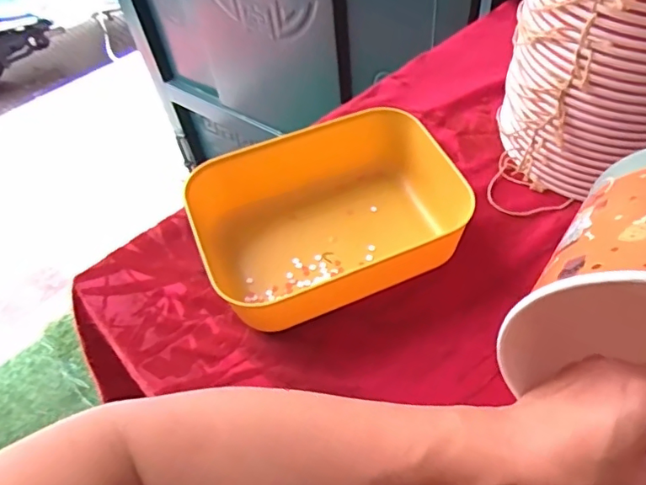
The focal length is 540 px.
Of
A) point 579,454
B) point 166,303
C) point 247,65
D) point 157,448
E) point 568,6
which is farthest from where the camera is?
point 247,65

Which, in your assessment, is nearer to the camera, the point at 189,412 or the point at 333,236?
the point at 189,412

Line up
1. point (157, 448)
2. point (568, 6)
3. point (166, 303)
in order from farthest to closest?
point (166, 303)
point (568, 6)
point (157, 448)

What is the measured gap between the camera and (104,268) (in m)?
0.447

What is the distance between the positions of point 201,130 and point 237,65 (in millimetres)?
257

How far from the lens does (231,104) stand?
1146mm

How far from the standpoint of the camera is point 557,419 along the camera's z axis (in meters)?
0.268

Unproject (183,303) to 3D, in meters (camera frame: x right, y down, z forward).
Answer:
(-0.104, 0.046, 0.413)

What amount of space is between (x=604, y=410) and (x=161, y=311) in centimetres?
30.3

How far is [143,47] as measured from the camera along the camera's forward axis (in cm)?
114.4

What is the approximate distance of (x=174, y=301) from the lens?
41.6 centimetres

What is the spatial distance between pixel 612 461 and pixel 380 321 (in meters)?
0.169

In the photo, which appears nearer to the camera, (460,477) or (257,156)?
(460,477)

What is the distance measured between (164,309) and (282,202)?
0.124m

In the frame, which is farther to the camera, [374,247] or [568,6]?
[374,247]

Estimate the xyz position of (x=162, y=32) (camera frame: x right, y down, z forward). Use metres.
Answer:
(-0.328, -0.434, 1.148)

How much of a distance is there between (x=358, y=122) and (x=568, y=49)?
166 mm

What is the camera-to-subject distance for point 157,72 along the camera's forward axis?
1.199 meters

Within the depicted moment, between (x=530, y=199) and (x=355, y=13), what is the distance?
18.11 inches

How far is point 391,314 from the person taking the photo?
0.380 meters

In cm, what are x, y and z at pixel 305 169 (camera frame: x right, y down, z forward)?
(-1.4, -6.0, 44.8)

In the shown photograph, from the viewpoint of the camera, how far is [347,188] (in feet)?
1.524

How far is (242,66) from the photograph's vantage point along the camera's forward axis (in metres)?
1.103
